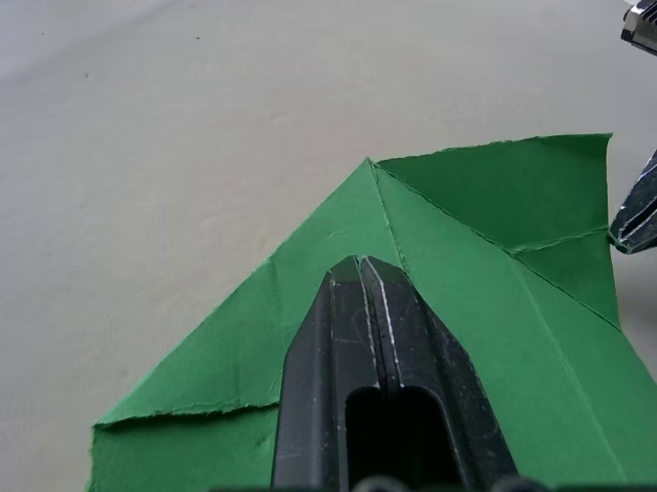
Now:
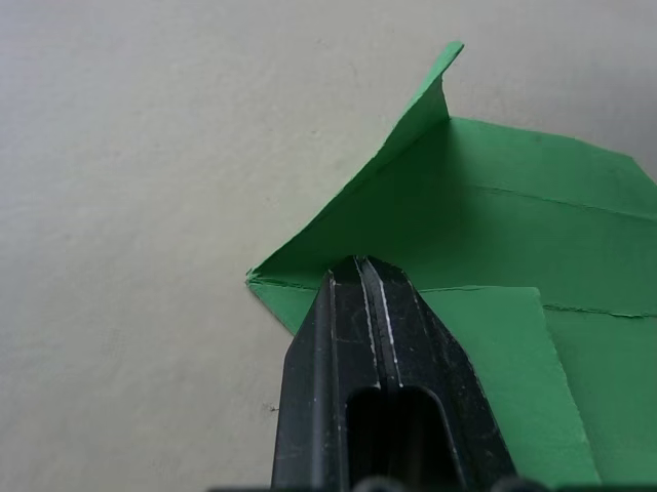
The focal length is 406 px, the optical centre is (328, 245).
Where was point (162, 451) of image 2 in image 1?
out of view
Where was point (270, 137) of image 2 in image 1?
hidden
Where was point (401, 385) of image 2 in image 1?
on the gripper
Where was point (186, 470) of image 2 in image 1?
out of view
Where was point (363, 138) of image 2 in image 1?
hidden
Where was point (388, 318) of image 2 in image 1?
on the gripper
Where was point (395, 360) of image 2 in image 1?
on the gripper
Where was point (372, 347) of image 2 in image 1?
on the gripper
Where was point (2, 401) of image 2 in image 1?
out of view
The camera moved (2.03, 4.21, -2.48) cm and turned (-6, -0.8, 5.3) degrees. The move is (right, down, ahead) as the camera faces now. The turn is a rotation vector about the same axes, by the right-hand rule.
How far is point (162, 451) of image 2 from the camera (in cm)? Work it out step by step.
Same point in image 1: out of view, so can't triangulate
Estimated depth ~ 7.4 cm
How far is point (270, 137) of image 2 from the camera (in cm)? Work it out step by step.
Same point in image 1: hidden, so can't triangulate
Estimated depth ~ 11.9 cm
